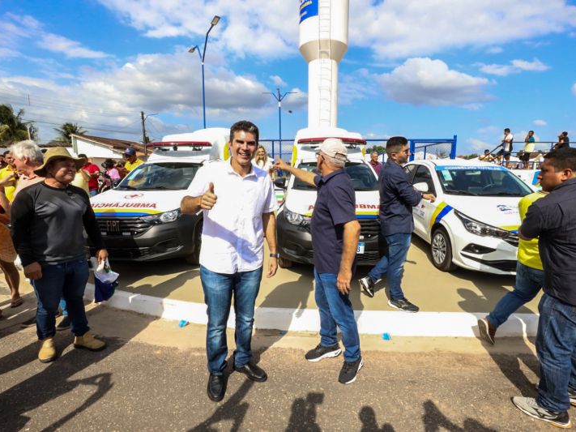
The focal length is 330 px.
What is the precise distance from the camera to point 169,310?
3.59 m

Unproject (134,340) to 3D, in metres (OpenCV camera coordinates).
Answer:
(-1.50, 1.21, 3.21)

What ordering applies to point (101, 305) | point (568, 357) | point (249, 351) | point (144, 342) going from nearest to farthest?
point (568, 357) → point (249, 351) → point (144, 342) → point (101, 305)

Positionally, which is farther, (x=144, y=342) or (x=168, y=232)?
(x=168, y=232)

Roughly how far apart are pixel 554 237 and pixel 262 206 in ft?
6.32

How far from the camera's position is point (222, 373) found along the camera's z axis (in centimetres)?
248

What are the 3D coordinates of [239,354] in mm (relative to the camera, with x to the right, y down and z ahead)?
(-389, 1116, 2631)

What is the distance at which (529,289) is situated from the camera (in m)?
2.67

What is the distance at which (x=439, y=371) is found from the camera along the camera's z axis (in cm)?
264

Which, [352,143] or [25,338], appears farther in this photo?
[352,143]

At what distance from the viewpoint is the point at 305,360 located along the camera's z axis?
9.28ft

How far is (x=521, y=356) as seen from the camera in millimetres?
2842

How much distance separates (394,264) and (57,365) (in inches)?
129

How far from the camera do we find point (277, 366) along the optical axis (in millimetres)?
2743

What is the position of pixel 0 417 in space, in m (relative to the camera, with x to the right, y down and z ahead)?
(-1.94, 1.36, 2.24)

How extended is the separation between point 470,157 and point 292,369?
22.2 m

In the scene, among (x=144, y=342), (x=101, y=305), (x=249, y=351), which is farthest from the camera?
(x=101, y=305)

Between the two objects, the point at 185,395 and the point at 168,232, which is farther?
the point at 168,232

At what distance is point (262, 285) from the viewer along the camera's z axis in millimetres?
4299

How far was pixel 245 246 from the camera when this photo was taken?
236 centimetres

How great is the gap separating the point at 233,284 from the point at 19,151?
7.41 feet

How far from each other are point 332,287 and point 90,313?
9.80 ft

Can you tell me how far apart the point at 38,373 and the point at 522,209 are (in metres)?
4.24
